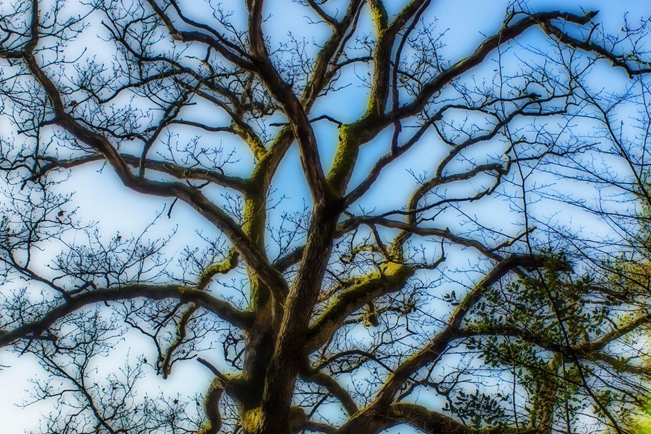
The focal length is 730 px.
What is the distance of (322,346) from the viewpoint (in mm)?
7642

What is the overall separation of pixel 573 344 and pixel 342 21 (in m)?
5.25

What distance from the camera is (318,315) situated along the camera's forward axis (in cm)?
763

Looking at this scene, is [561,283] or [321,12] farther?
[321,12]

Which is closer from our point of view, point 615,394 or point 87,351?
point 615,394

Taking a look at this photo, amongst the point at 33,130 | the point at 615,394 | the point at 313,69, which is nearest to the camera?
the point at 615,394

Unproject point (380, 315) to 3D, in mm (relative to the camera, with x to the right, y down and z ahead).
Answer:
(633, 1155, 8375)

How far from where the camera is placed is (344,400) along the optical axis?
8.24 metres

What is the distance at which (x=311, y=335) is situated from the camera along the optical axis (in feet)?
23.6

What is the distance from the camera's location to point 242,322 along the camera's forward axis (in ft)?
25.7

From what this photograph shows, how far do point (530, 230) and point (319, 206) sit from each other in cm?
279

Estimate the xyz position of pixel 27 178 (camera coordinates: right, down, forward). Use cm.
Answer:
(-295, -37, 727)

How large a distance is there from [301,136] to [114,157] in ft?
5.87

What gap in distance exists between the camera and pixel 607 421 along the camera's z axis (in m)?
3.39

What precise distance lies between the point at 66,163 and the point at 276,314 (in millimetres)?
2679

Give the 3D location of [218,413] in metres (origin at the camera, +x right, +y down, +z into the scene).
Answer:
(-1.23, 2.26, 8.15)

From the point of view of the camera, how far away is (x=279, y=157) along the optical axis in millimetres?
8887

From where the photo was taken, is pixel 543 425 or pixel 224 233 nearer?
pixel 543 425

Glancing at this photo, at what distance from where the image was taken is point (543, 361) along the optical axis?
3.74m

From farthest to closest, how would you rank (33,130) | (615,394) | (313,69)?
1. (313,69)
2. (33,130)
3. (615,394)

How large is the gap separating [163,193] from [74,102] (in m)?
1.16

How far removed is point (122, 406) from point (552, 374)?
587 cm

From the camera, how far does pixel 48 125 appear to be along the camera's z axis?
699cm
